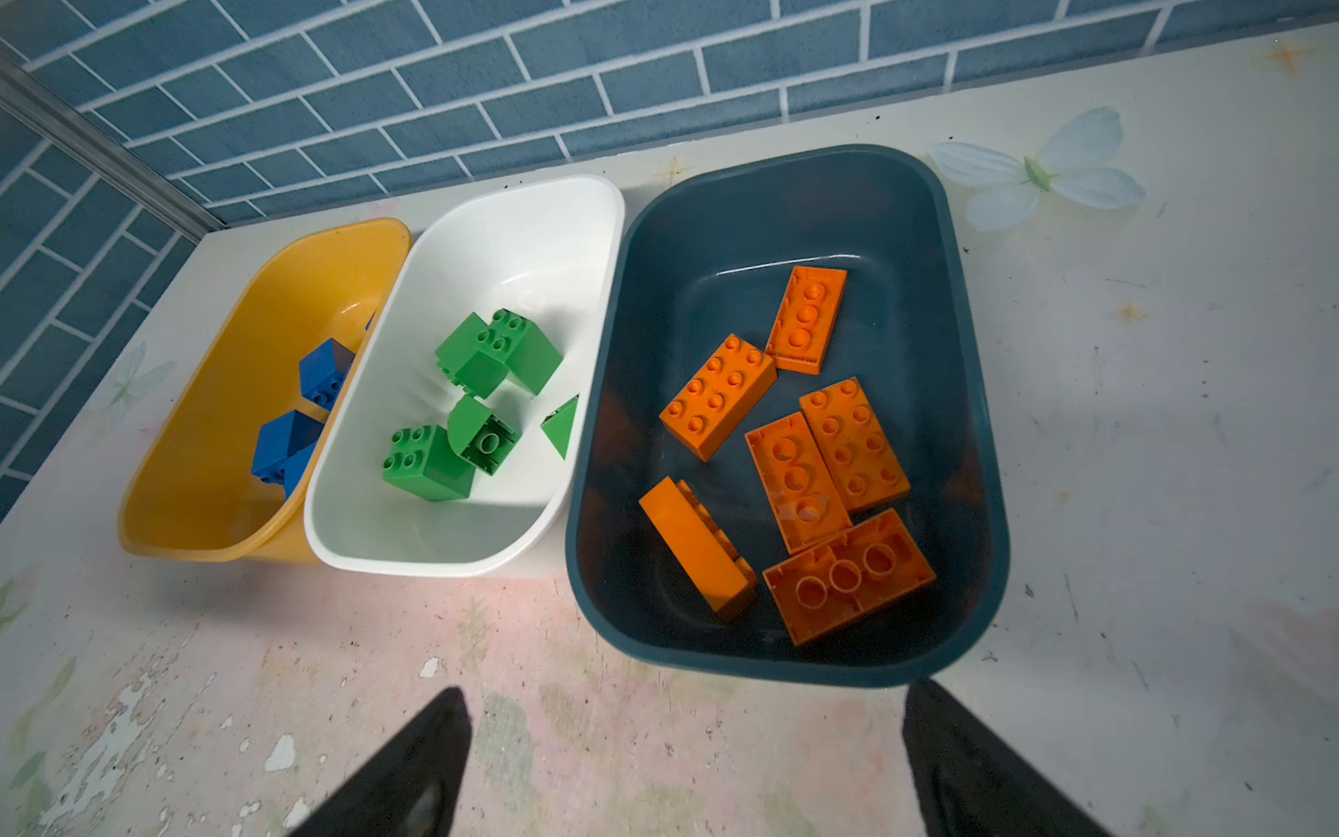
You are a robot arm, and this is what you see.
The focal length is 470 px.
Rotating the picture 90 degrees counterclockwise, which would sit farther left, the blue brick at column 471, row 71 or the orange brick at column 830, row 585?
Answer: the blue brick
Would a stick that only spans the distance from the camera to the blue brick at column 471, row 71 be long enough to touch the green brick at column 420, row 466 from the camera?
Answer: yes
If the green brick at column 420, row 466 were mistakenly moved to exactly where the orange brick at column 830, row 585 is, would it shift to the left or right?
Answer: right
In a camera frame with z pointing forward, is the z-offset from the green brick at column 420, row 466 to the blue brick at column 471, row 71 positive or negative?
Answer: positive
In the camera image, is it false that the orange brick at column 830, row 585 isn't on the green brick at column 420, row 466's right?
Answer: yes
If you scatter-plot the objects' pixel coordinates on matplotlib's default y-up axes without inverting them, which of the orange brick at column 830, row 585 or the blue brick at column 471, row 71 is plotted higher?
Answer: the orange brick
